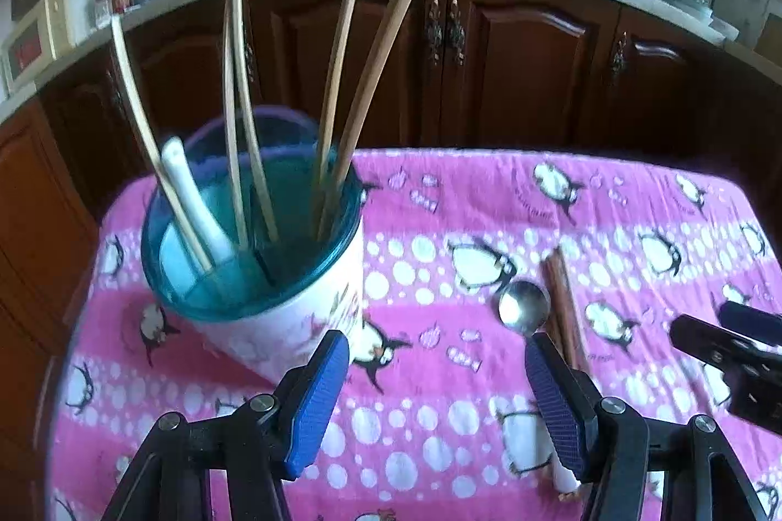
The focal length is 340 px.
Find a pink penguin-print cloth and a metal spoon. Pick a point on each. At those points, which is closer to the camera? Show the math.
Pink penguin-print cloth: at (426, 502), depth ≈ 15.9 cm
Metal spoon: at (524, 303), depth ≈ 25.6 cm
Compare the depths: 15.9 < 25.6
Closer: pink penguin-print cloth
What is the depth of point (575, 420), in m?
0.071
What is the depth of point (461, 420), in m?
0.196
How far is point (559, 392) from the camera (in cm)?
8.4
